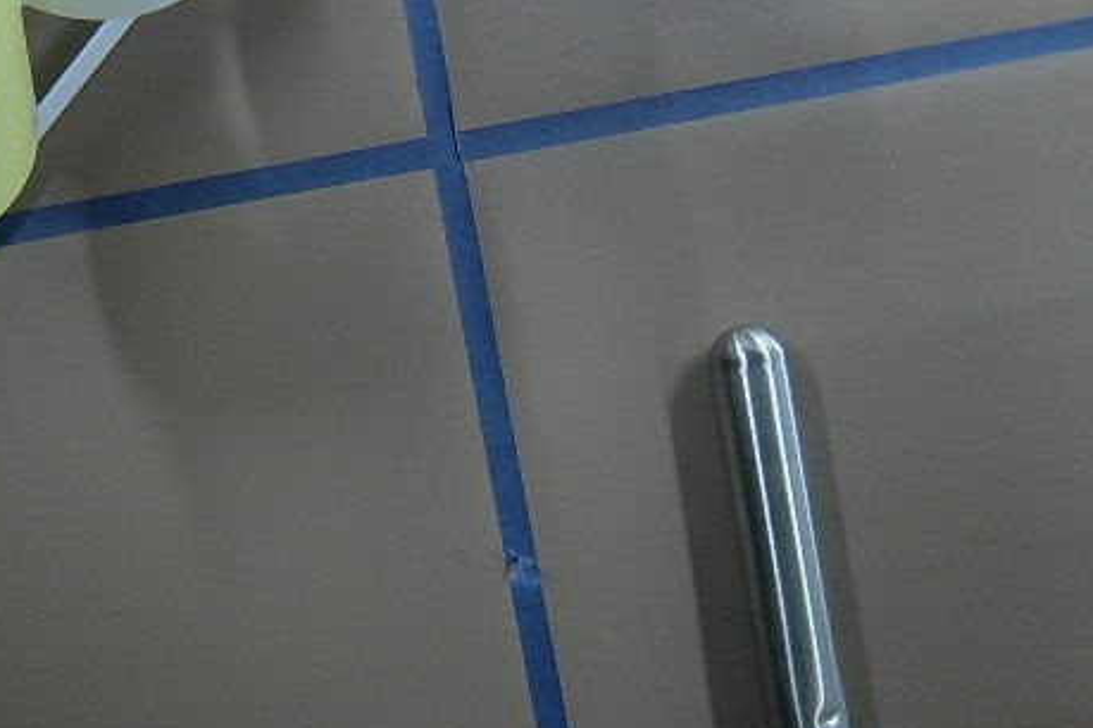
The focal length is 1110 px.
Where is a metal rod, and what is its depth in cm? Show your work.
Position in the image: (756, 405)
Edge pixels: (764, 617), (827, 605)
Size in the image = √((827 - 764)² + (617 - 605)²) = 64 px
Physical size ≈ 1.9 cm
Distance = focal length · physical size / size in the image = 1110 · 1.9 / 64 = 33.0 cm
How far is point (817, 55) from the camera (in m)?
0.35
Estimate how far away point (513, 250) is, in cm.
34.6
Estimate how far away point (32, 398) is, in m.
0.34
